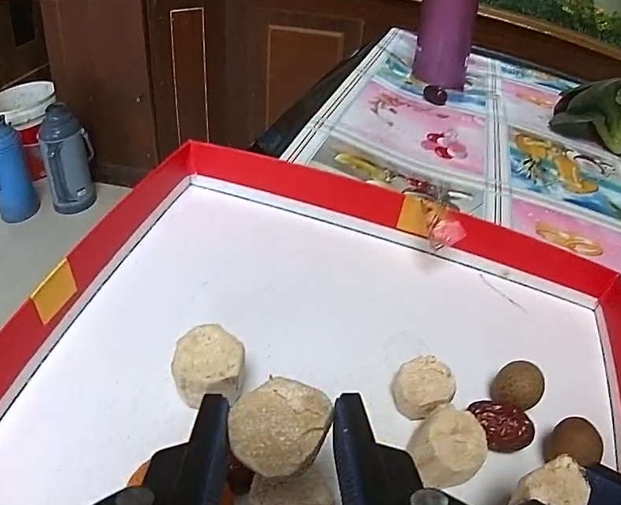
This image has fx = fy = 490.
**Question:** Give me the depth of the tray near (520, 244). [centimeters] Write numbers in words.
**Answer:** twenty-five centimetres

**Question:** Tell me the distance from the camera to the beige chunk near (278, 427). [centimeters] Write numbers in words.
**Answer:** eleven centimetres

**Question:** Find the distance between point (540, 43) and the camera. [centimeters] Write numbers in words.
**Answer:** one hundred twelve centimetres

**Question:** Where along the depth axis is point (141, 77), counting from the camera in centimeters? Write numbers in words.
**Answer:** one hundred thirty-five centimetres

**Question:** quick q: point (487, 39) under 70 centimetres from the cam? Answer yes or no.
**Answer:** no

